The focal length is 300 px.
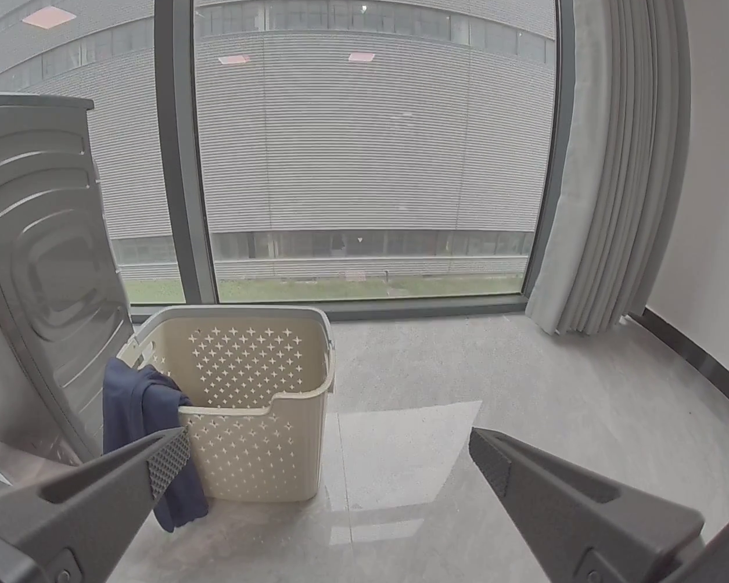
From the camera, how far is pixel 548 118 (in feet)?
3.52

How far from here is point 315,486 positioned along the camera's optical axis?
0.54 meters

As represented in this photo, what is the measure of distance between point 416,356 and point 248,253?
29.17 inches

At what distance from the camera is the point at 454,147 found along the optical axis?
1.08 metres

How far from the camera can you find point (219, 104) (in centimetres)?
84.2

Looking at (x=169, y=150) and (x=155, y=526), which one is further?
(x=169, y=150)

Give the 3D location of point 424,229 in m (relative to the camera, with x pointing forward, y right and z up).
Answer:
(1.210, 0.248, 0.251)

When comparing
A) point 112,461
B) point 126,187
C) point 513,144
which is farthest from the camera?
point 513,144

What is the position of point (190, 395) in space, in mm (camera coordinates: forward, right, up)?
(645, -419, -263)

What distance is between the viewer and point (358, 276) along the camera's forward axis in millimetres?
1251

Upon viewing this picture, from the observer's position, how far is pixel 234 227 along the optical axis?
1.06 meters

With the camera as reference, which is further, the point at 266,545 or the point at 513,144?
the point at 513,144

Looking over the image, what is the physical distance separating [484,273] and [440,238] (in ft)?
1.00

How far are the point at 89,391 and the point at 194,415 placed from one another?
1.346 feet

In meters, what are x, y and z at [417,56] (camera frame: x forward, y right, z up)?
(0.894, 0.211, 0.823)

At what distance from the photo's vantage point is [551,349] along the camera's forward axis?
1119 mm

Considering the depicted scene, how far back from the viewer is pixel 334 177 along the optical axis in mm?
1048

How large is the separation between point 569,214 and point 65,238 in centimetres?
151.5

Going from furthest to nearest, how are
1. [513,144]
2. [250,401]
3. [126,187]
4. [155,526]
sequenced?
[513,144] → [126,187] → [250,401] → [155,526]

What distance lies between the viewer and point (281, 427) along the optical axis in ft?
1.39

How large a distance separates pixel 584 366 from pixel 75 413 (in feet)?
5.17

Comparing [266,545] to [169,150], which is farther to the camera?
[169,150]

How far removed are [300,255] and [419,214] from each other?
0.50 m
